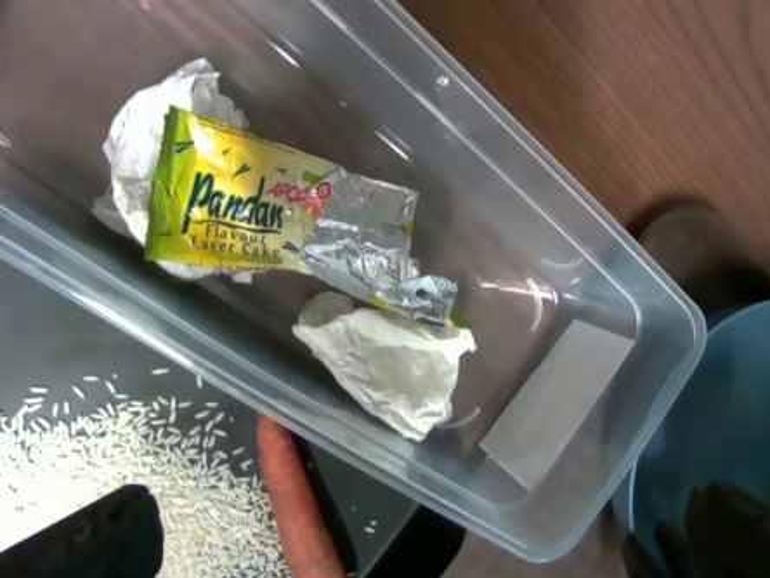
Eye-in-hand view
sideways alignment to the yellow-green snack wrapper	0.071 meters to the left.
the white tissue at [391, 356] lateral displacement from the gripper axis	0.013 meters to the left.
fingertip plane to the white tissue at [391, 356]	0.156 meters.
the yellow-green snack wrapper along-axis offset from the gripper tips	0.151 meters.
